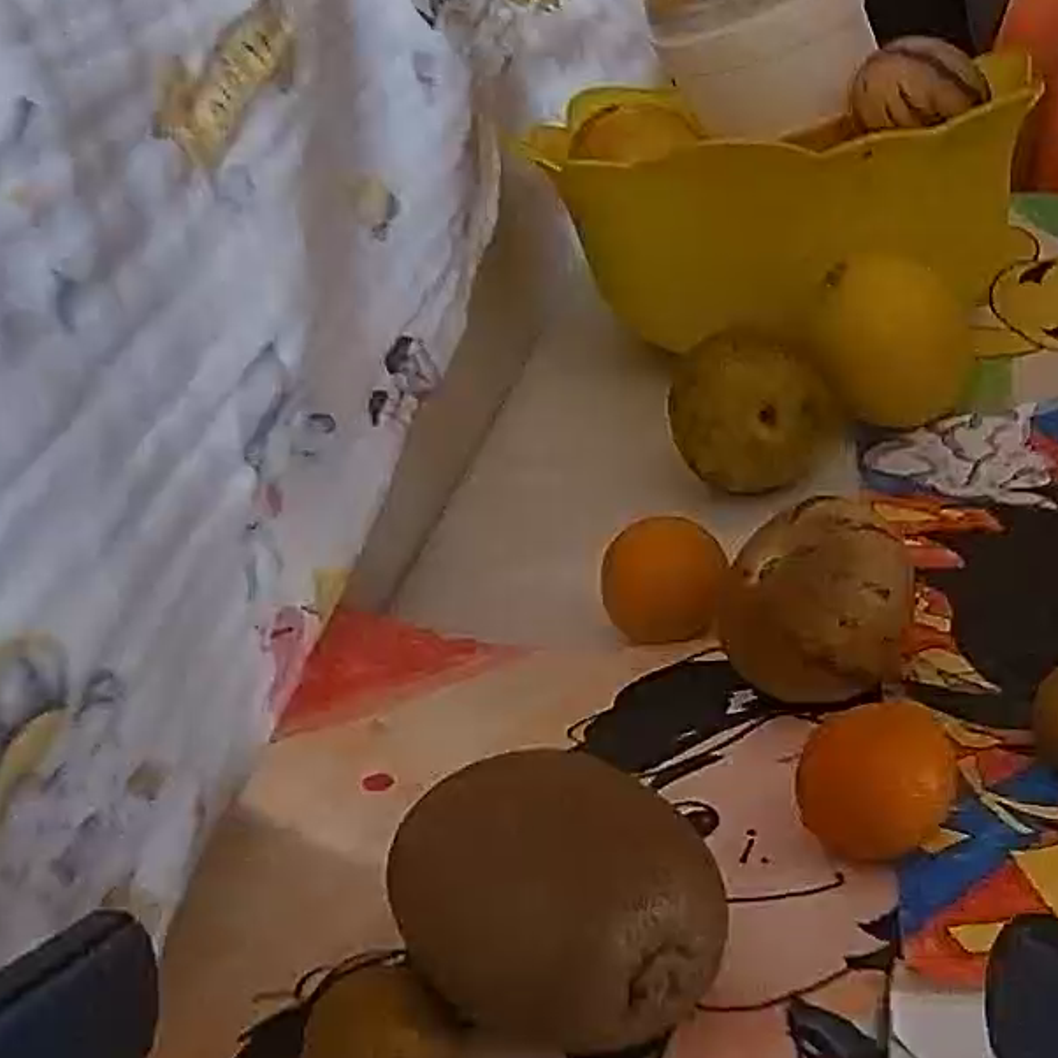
Input: Is the orange near (877, 781) or the small brown fruit near (556, 898) the nearer one?
Output: small brown fruit
Input: how wide the small brown fruit near (556, 898) is (centimetres)?
Output: 5.8
Input: Planning a pinch grasp on the orange near (877, 781): how wide is it (centimetres)?
Output: 3.2
